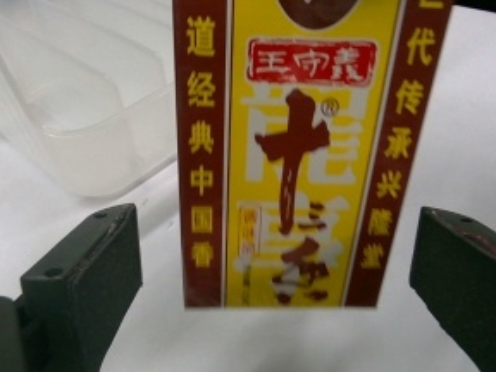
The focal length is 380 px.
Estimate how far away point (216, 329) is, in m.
0.155
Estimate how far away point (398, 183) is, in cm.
9.8
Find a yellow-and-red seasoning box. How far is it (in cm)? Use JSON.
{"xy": [307, 73], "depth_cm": 8.6}
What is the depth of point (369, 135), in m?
0.093
